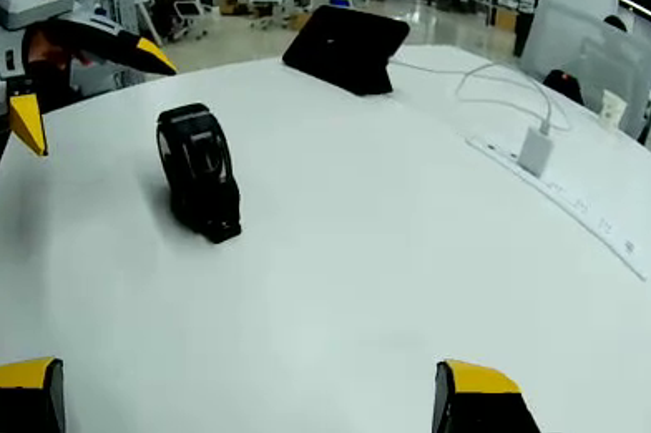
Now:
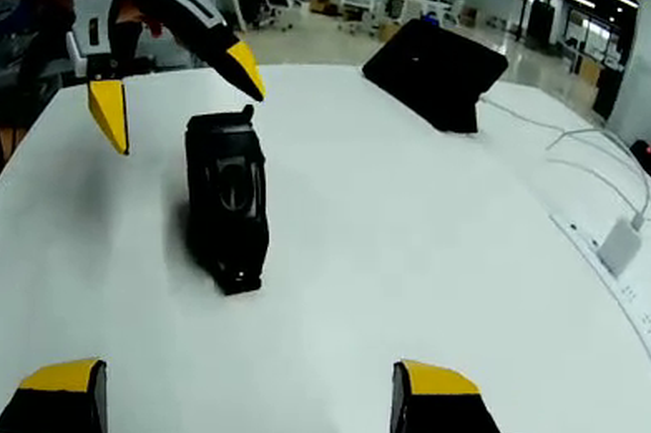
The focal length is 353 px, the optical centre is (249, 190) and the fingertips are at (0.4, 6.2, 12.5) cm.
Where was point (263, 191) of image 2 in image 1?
[228, 158]
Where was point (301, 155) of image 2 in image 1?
[241, 149]
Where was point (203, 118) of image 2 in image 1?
[171, 112]
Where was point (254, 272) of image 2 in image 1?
[235, 220]
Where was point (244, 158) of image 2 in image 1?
[211, 132]
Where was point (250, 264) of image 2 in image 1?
[230, 215]
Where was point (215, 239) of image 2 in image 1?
[199, 200]
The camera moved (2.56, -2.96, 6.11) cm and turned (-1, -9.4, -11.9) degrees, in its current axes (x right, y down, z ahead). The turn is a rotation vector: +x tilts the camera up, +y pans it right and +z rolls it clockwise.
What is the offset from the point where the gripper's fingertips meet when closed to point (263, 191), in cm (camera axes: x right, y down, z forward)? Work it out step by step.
Same point in image 1: (228, 158)
Lens distortion: small
With the camera's turn undone = (228, 158) rotated by (1, 9.4, 11.9) degrees = (293, 154)
Disparity in y = 154 - 191 = -37 px
Pixels from centre = 154 - 190 = -36 px
Depth = (focal length × move down - pixels from centre × move ahead) / disparity = (353 × (-2.96) - (-36) × 6.11) / (-37) = (-1044.88 - (-219.96)) / (-37) = -824.92 / (-37) = 22.3 cm
Right of the camera = (x - centre x) × depth / focal length = (263 - 249) × 22.3 / 353 = 0.9 cm
Down from the camera = (y - centre y) × depth / focal length = (191 - 190) × 22.3 / 353 = 0.1 cm
From the fingertips = (right, down, depth) - fingertips = (0.9, 0.1, 22.3) - (0.4, 6.2, 12.5) = (0.5, -6.1, 9.8) cm
Would closing now pinch that exact spot? no
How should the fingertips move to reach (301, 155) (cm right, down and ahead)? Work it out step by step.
Same point in image 1: (241, 149)
Lens distortion: small
With the camera's turn undone = (241, 149) rotated by (1, 9.4, 11.9) degrees = (308, 148)
Disparity in x = 308 - 301 = 7 px, too small to triangulate
Depth by eye ≈ 35.1 cm
Right of the camera = (x - centre x) × depth / focal length = (301 - 249) × 35.1 / 353 = 5.2 cm
Down from the camera = (y - centre y) × depth / focal length = (155 - 190) × 35.1 / 353 = -3.5 cm
From the fingertips = (right, down, depth) - fingertips = (5.2, -3.5, 35.1) - (0.4, 6.2, 12.5) = (4.8, -9.7, 22.6) cm
Would closing now pinch that exact spot? no
